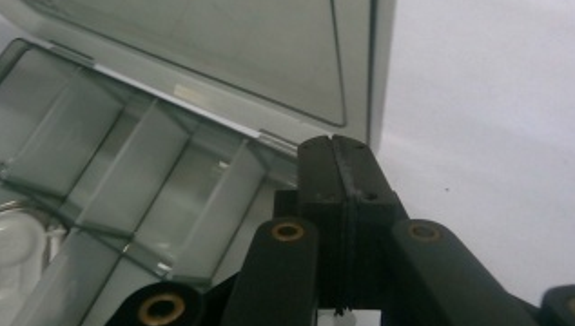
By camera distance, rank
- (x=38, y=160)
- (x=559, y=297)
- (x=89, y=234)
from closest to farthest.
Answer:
(x=559, y=297) → (x=89, y=234) → (x=38, y=160)

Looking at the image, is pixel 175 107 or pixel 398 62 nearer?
pixel 175 107

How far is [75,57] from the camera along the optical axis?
0.655ft

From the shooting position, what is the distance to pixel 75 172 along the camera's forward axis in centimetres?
21.4

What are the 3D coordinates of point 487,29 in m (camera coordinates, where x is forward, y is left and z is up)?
(0.205, -0.106, 0.071)

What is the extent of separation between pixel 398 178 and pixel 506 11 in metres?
0.111

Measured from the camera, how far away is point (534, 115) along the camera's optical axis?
18.6 cm

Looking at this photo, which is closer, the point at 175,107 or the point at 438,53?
the point at 175,107

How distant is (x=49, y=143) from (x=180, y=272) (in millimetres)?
99

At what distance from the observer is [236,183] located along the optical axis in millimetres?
170

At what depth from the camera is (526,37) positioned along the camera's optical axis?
0.199 m

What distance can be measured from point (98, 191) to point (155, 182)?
0.117 feet

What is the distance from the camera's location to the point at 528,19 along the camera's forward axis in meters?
0.202

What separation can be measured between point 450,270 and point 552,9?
0.674 feet

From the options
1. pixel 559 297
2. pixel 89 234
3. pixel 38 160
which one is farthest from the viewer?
pixel 38 160

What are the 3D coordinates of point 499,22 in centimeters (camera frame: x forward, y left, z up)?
(20.5, -11.3, 7.5)

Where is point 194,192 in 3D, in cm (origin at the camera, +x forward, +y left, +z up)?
(20.4, 4.7, -1.5)

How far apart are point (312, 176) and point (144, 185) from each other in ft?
0.420

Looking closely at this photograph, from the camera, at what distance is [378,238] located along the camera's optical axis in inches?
3.08

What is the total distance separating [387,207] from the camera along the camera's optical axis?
7.8cm

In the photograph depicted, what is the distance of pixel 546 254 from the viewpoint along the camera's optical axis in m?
0.167

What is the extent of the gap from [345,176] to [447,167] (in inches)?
4.53

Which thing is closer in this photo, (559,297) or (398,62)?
(559,297)
